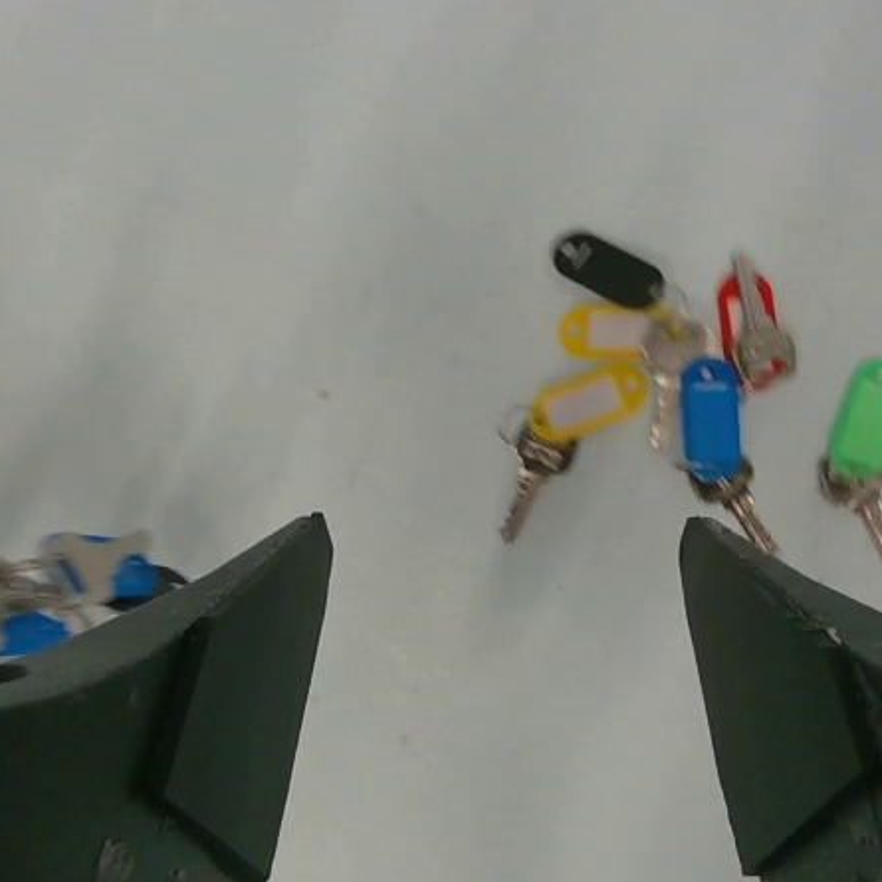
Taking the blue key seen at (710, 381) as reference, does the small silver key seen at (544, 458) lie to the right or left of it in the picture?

Left

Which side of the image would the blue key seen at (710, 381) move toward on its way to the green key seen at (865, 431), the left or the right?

Right

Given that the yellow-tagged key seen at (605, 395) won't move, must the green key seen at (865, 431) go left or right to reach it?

Left

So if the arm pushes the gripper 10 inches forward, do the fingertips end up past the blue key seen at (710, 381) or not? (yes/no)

Yes

